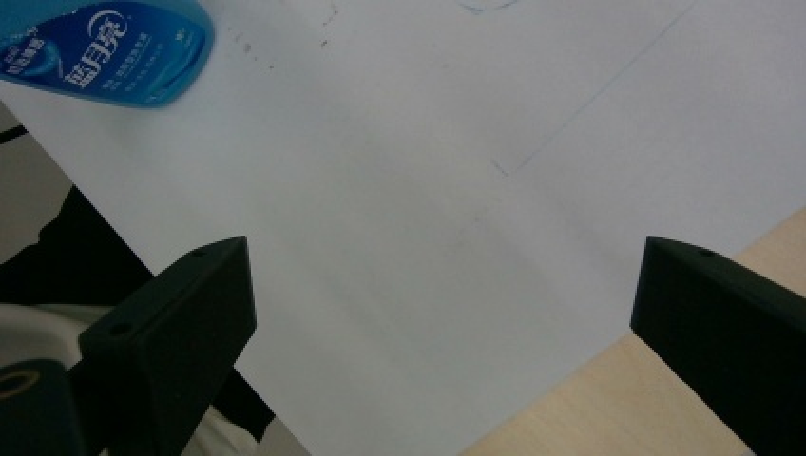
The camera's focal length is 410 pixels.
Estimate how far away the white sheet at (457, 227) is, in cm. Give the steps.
Physical size ≈ 52.1 cm
Edge pixels: (115, 227), (770, 227)
Size in pixels = 770 - 115 = 655 px
Distance from the camera = focal length × physical size / size in pixels = 410 × 52.1 / 655 = 32.6 cm
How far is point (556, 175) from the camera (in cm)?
29.7
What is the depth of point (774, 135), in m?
0.27
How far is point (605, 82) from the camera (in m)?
0.28
